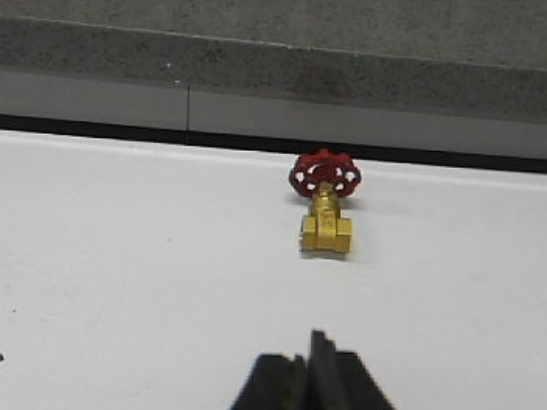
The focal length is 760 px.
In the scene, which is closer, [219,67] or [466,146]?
[219,67]

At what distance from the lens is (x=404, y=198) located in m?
0.581

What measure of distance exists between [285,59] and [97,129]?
16.5cm

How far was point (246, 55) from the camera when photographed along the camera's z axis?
1.835 ft

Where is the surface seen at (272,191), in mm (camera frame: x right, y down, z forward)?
(-1, -10, 575)

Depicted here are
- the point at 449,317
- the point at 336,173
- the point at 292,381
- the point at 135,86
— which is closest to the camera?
the point at 292,381

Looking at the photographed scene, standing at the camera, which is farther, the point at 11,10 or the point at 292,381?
the point at 11,10

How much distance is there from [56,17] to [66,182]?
11.7cm

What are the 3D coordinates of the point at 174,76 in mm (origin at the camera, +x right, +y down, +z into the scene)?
(-73, -95, 574)

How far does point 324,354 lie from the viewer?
0.406 feet

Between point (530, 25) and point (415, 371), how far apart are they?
0.321 metres

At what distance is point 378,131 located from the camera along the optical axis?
609mm

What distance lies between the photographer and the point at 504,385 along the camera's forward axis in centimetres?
44.4

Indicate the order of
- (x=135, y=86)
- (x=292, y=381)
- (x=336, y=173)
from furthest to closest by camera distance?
(x=135, y=86)
(x=336, y=173)
(x=292, y=381)

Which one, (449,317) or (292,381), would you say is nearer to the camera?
(292,381)

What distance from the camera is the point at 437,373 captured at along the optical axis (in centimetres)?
44.7

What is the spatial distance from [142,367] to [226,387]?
0.050m

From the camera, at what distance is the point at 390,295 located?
1.630 feet

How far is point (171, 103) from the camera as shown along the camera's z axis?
0.597 metres

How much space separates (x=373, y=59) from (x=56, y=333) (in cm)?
28.9

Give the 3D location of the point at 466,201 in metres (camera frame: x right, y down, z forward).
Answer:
(0.150, -0.003, 0.585)

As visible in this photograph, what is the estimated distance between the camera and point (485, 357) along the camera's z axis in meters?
0.460

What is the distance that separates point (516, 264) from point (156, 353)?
0.848ft
